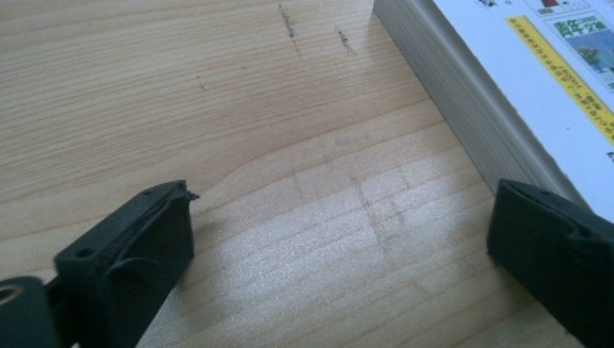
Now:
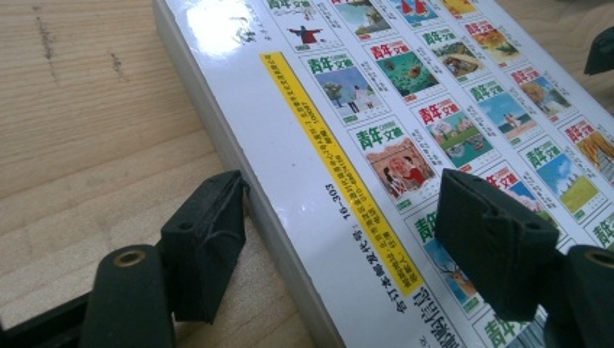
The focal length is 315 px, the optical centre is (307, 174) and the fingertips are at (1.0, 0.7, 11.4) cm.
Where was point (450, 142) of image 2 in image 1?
out of view
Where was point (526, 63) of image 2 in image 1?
out of view
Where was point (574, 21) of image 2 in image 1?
out of view
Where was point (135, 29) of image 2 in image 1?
[354, 9]
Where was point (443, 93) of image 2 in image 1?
out of view
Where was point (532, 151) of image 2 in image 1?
out of view
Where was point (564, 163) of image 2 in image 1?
out of view
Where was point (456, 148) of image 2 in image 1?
out of view
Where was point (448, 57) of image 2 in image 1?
out of view
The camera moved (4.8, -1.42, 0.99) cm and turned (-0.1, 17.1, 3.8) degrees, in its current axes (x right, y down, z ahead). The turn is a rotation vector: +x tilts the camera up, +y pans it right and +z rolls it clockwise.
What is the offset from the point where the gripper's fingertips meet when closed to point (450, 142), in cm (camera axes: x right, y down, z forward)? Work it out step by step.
Match in image 1: out of view, so can't triangulate
Depth: about 12.5 cm
Right of the camera = (x - centre x) * depth / focal length = (450 - 307) * 12.5 / 315 = 5.7 cm
Down from the camera = (y - centre y) * depth / focal length = (142 - 174) * 12.5 / 315 = -1.3 cm
From the fingertips = (right, down, depth) - fingertips = (5.7, -1.3, 12.5) - (1.0, 0.7, 11.4) = (4.7, -2.0, 1.1) cm
Between the fingers? no
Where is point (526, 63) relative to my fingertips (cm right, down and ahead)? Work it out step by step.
Match in image 1: out of view, so can't triangulate
Depth: about 16.7 cm
Right of the camera = (x - centre x) * depth / focal length = (526 - 307) * 16.7 / 315 = 11.6 cm
Down from the camera = (y - centre y) * depth / focal length = (63 - 174) * 16.7 / 315 = -5.9 cm
From the fingertips = (right, down, depth) - fingertips = (11.6, -5.9, 16.7) - (1.0, 0.7, 11.4) = (10.6, -6.6, 5.3) cm
Between the fingers? no
